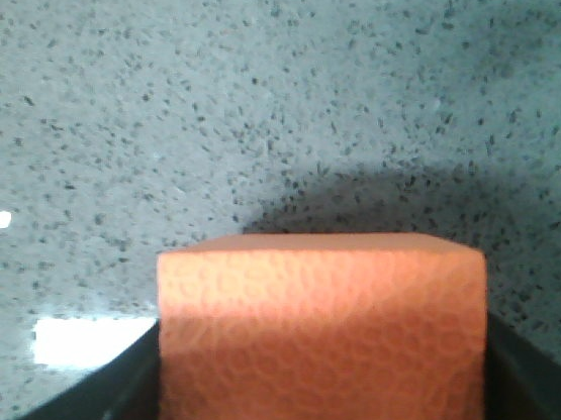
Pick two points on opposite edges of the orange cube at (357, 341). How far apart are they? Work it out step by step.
Real span ~ 5.9 cm
Edge pixels: (160, 341), (485, 341)
Span in the image = 485 - 160 = 325 px
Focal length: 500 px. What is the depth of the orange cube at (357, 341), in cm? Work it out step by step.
Distance = focal length * real span / span in the image = 500 * 5.9 / 325 = 9.1 cm
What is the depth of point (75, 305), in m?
0.16
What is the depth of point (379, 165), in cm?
15.6
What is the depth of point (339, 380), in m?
0.09
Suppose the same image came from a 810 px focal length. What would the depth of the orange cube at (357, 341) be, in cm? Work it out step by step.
Distance = focal length * real span / span in the image = 810 * 5.9 / 325 = 14.7 cm
